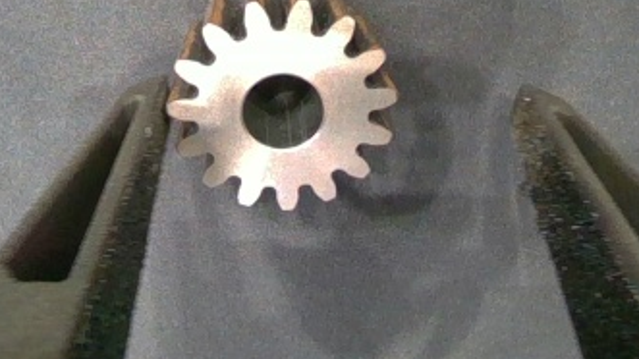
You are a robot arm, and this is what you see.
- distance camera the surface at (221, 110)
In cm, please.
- Depth: 11.0 cm.
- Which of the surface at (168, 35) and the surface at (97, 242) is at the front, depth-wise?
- It's the surface at (97, 242).
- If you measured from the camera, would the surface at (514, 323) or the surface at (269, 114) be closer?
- The surface at (269, 114) is closer.
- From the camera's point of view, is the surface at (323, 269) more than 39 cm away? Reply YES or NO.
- NO.
